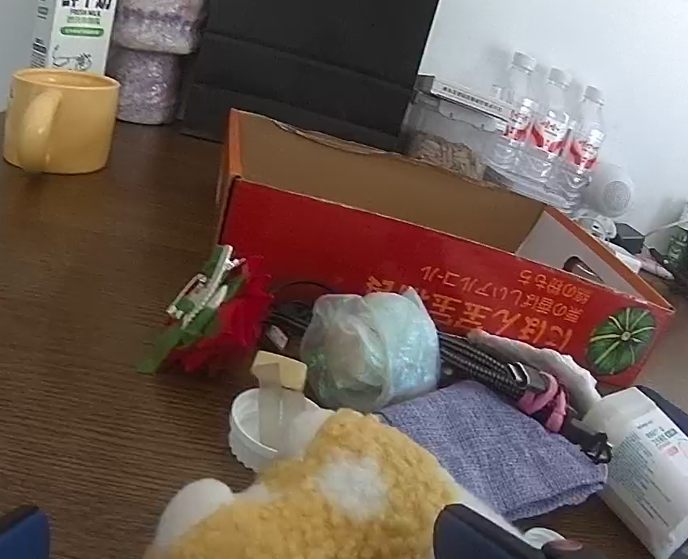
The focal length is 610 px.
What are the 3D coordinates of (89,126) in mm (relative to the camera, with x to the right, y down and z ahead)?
(-203, -131, 459)

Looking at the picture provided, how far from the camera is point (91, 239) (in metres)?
0.36

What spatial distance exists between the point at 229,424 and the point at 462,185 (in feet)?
1.35

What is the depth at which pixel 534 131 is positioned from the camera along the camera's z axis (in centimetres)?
81.5

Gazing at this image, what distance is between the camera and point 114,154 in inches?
21.58

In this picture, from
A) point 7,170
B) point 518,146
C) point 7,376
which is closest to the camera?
point 7,376

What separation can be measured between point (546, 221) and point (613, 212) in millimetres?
347

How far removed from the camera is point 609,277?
1.579 ft

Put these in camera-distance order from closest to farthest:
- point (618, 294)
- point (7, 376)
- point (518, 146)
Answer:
point (7, 376) < point (618, 294) < point (518, 146)

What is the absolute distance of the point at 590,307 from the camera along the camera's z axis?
385 mm

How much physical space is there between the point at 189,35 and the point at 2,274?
46.5 centimetres

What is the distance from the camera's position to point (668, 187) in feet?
3.04

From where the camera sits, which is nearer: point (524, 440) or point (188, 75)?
point (524, 440)

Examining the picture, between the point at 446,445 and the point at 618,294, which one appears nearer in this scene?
the point at 446,445

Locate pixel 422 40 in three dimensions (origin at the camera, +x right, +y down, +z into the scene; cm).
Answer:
(10.0, -28.5, 68.4)

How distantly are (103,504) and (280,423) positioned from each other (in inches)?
3.03

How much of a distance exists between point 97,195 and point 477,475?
353mm

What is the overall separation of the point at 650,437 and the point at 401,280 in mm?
166

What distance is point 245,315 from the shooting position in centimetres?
25.7

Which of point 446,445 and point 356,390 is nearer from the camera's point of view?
point 446,445

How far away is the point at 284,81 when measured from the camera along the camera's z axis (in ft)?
2.27

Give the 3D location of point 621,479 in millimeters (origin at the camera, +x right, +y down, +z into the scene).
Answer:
(140, 91, 264)

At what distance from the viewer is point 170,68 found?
0.68 metres
